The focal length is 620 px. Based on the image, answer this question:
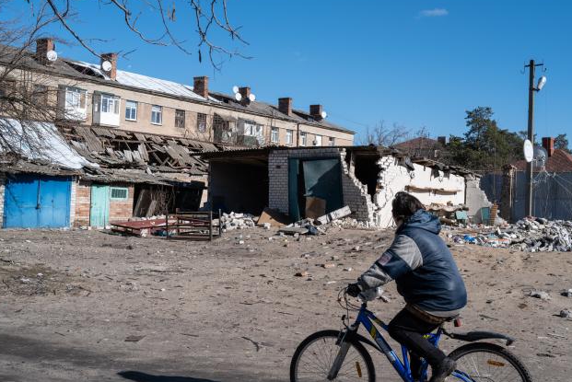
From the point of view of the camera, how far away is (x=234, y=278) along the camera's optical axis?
12.1 metres

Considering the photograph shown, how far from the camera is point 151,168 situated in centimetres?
3440

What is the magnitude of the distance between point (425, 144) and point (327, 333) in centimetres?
4674

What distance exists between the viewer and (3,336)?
719cm

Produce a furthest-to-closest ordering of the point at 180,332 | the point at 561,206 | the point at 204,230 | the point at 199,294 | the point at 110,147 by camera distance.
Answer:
the point at 110,147
the point at 561,206
the point at 204,230
the point at 199,294
the point at 180,332

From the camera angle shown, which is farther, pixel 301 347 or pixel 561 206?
pixel 561 206

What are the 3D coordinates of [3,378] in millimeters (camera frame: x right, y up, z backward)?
(-2414, -1606, -5450)

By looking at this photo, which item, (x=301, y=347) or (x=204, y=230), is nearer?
(x=301, y=347)

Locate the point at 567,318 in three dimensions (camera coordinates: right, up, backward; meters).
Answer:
(3.87, -1.75, -8.34)

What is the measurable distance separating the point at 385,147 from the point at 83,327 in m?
16.8

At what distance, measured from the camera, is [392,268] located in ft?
13.3

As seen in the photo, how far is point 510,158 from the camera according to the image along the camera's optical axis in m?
49.1

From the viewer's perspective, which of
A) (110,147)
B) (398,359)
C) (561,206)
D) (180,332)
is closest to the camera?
(398,359)

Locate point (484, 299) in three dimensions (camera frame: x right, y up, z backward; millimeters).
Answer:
(3144, -1724, -9694)

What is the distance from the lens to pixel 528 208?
81.4 feet

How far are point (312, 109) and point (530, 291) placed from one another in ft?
174

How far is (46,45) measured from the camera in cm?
2134

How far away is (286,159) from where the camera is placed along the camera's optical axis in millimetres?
24417

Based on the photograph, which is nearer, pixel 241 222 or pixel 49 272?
pixel 49 272

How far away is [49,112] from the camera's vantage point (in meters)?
20.0

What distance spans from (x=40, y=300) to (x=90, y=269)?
344cm

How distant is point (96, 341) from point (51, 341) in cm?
48

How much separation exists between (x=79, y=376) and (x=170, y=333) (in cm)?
198
